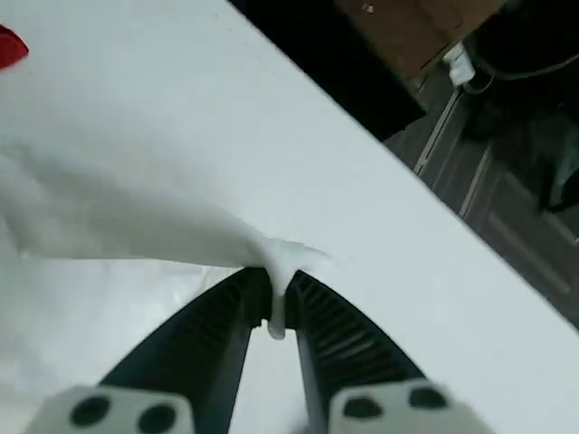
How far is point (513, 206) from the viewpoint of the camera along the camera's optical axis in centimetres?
151.1

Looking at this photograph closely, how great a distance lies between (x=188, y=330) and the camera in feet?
0.329

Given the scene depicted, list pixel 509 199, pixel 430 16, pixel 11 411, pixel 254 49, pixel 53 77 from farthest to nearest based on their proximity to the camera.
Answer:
pixel 509 199 → pixel 430 16 → pixel 254 49 → pixel 53 77 → pixel 11 411

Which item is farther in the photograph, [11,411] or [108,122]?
[108,122]

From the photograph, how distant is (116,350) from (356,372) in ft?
0.740

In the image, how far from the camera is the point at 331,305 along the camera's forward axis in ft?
0.365

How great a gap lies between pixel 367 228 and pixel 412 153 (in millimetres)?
1067

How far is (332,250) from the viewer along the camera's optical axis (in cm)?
34.9

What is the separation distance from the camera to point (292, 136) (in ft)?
1.185

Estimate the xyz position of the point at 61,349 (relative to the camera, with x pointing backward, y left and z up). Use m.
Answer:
(-0.251, 0.145, -0.081)

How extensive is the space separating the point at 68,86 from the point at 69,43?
0.035 meters

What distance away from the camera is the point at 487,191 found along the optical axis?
146.8cm

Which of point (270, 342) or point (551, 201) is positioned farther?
point (551, 201)

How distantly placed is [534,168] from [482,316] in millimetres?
1465

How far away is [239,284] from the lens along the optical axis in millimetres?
123

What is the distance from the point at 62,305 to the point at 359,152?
0.892 feet

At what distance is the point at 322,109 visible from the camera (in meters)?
0.383

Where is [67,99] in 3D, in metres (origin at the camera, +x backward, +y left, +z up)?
(-0.288, 0.162, 0.083)

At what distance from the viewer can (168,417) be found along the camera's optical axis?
7.2 cm

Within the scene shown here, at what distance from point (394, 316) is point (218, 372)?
29.7 cm

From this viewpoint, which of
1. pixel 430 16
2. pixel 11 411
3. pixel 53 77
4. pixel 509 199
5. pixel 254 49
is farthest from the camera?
pixel 509 199

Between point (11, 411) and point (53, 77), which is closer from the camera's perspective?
point (11, 411)

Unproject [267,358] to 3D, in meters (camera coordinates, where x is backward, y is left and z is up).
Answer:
(-0.302, 0.023, -0.105)
